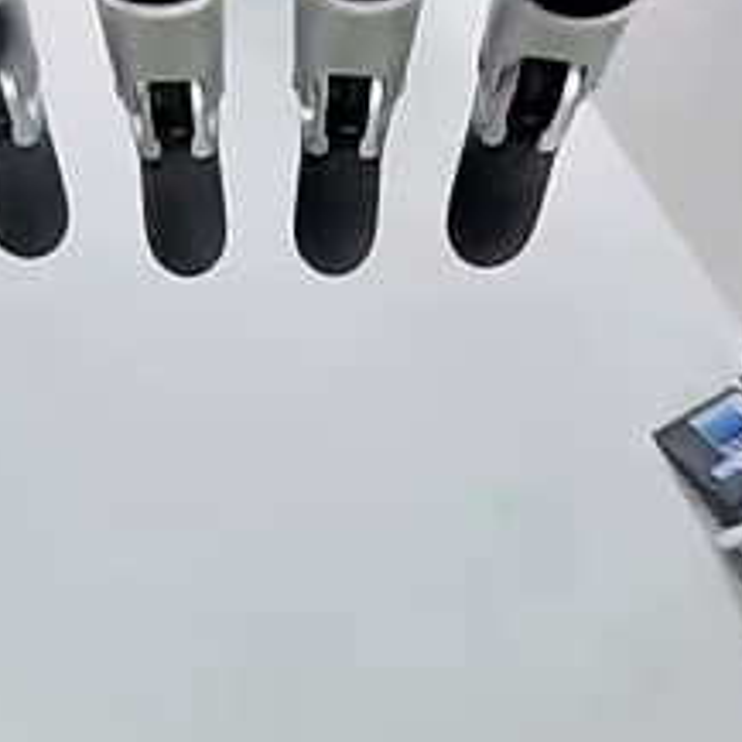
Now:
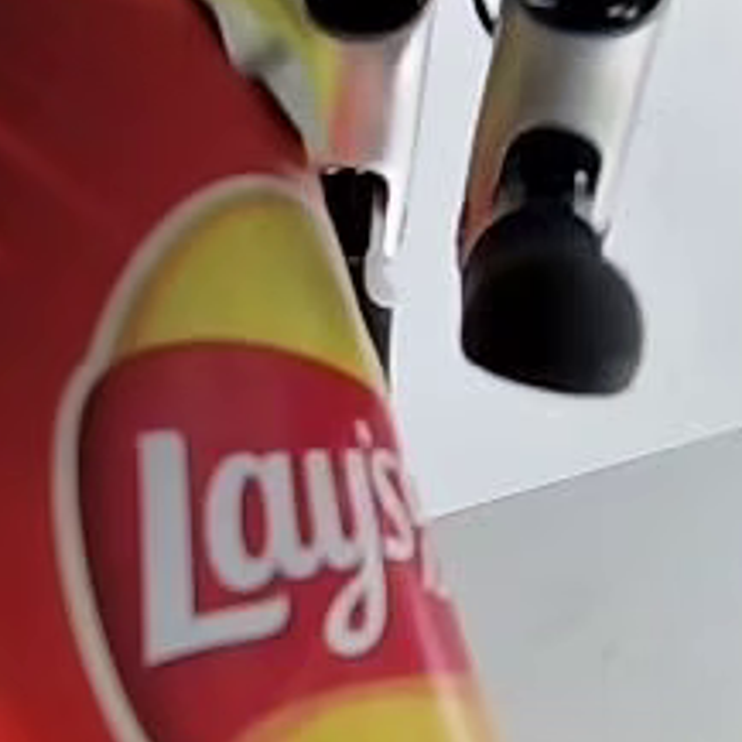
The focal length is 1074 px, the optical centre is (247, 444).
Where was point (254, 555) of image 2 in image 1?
out of view
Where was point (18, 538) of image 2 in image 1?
out of view
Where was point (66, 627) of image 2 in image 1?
out of view
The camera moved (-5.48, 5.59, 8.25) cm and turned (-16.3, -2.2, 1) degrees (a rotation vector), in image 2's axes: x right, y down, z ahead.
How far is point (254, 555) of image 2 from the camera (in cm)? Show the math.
Match in image 1: out of view, so can't triangulate
Estimated depth ≈ 6.5 cm
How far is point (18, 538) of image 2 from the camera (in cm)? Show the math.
Match in image 1: out of view, so can't triangulate
Estimated depth ≈ 6.0 cm
